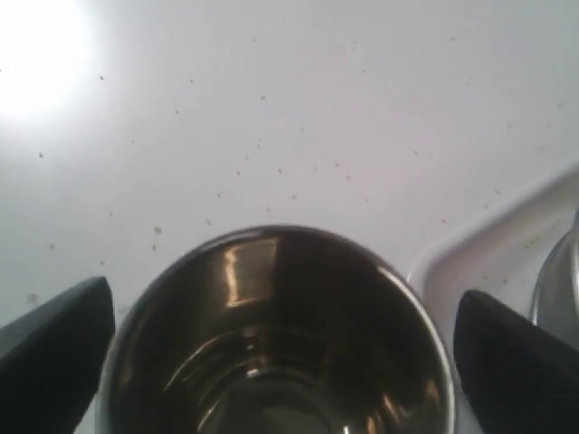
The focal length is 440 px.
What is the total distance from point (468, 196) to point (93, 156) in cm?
18.2

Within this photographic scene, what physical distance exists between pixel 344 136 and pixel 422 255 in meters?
0.076

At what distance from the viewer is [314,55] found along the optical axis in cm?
27.7

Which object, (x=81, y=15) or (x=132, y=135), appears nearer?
(x=132, y=135)

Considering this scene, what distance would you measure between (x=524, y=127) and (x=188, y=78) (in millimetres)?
188

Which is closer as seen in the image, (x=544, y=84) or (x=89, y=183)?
(x=89, y=183)

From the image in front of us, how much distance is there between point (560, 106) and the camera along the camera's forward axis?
0.825ft

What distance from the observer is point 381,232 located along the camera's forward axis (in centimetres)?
19.2

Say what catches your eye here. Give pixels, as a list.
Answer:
- small steel cup (270,298)

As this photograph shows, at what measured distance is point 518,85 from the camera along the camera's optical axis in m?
0.264

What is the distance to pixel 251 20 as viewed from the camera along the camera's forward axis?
30.4 centimetres

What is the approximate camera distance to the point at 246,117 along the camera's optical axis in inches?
9.49

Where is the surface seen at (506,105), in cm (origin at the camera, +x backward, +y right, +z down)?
(-25.0, 12.1, -5.2)

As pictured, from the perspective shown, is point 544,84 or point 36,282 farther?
point 544,84

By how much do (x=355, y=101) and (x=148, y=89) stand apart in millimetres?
118

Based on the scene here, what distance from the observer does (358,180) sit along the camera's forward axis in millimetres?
211

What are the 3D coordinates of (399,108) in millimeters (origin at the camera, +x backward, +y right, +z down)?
(-244, 61, -49)

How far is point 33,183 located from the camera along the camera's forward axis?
0.212 m
